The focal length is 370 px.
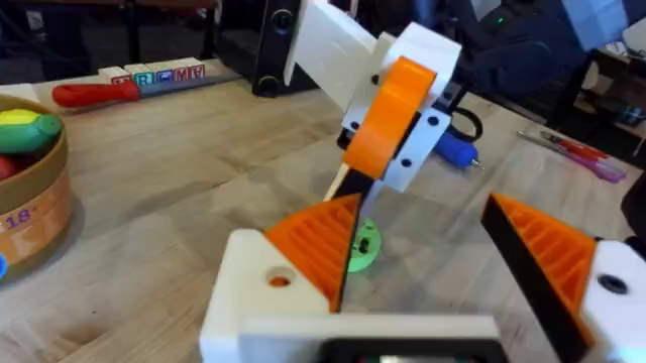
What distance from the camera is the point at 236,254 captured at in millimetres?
118

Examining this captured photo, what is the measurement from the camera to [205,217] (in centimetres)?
38.1

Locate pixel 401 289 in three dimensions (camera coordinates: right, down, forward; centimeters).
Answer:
(8.0, 10.3, 36.2)

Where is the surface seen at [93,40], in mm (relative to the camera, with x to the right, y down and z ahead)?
(-1638, -1045, 2652)

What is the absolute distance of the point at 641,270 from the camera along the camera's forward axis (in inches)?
4.52

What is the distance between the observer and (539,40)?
0.288 metres

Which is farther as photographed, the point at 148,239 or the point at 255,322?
the point at 148,239

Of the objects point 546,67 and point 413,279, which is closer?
point 546,67

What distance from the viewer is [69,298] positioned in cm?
28.2

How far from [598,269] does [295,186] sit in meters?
0.364

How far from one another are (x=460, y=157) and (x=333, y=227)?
18.95 inches

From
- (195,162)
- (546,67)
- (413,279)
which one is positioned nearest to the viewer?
(546,67)

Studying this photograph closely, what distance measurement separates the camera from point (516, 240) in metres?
0.144

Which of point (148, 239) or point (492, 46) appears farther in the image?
point (148, 239)

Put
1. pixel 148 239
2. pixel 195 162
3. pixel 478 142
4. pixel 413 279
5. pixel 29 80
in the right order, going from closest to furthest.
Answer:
pixel 148 239, pixel 413 279, pixel 195 162, pixel 478 142, pixel 29 80

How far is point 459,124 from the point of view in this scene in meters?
0.742

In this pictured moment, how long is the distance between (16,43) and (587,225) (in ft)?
9.522

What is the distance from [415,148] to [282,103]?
0.415 metres

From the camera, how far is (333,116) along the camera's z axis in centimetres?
63.9

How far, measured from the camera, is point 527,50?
29.3 centimetres

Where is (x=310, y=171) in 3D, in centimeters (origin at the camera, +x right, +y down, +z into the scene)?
(-1.3, -1.8, 48.9)

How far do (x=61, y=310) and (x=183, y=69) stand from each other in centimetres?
42.5

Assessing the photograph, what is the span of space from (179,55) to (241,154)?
8.347 feet
